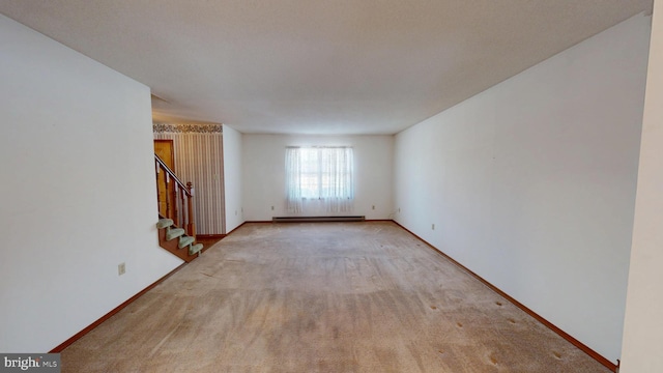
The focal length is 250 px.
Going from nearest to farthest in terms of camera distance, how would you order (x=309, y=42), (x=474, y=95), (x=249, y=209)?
(x=309, y=42), (x=474, y=95), (x=249, y=209)

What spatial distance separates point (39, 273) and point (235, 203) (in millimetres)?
4002

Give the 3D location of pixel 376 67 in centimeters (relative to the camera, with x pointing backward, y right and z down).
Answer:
(-227, 41, -107)

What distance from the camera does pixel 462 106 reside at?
11.1 feet

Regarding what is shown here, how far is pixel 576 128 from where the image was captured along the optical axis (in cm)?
191

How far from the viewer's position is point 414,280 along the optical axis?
3.07 meters

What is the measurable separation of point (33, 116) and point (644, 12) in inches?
157

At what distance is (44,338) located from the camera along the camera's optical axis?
5.83 ft

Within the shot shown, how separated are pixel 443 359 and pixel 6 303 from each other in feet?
9.48

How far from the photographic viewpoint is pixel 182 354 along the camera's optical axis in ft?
6.04

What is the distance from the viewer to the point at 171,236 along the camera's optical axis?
3180mm

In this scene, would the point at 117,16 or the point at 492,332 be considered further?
the point at 492,332

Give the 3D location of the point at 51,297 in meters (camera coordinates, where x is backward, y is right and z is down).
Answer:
(-1.83, -2.03, 0.81)

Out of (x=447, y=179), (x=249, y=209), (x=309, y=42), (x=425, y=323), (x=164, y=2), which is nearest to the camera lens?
(x=164, y=2)

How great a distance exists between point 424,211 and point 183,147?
4803mm

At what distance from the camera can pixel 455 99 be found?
3.29 m

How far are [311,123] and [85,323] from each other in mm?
3905

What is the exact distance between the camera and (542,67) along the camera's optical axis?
2.18 meters

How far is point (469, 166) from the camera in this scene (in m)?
3.23

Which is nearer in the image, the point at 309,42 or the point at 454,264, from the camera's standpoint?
the point at 309,42

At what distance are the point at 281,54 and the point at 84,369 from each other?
263 centimetres

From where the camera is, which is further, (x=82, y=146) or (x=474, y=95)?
(x=474, y=95)

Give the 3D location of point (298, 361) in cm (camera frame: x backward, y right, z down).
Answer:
(-178, -23, 123)
